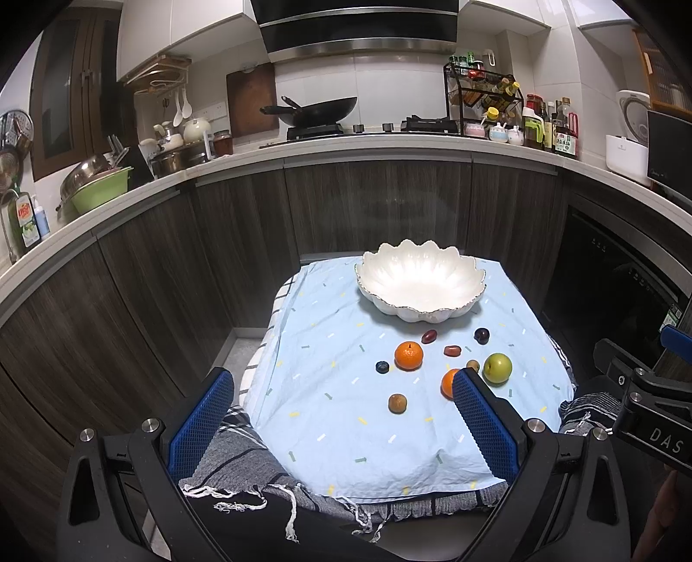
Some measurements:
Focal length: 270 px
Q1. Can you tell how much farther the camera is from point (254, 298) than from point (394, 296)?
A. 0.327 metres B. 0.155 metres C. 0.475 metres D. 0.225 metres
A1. C

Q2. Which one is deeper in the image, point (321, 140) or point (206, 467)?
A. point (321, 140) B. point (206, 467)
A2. A

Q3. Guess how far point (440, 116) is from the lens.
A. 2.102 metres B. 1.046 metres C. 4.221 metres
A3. B

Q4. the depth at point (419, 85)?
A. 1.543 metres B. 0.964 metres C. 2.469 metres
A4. B

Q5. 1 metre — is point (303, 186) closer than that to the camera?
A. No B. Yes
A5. B

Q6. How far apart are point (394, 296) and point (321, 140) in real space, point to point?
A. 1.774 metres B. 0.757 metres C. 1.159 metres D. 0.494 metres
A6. D

